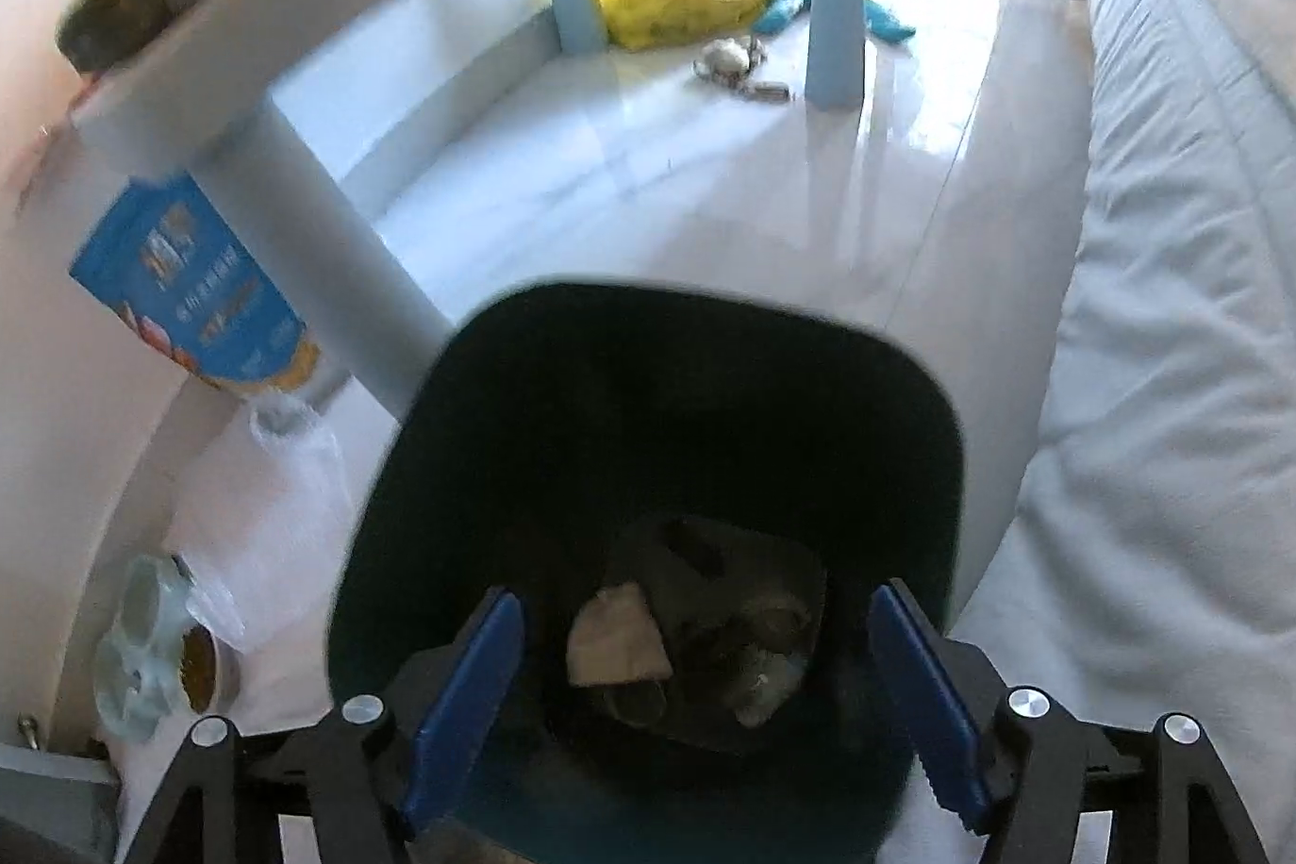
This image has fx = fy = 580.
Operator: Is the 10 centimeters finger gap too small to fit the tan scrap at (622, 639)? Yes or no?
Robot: no
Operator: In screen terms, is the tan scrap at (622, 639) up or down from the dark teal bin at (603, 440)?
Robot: down
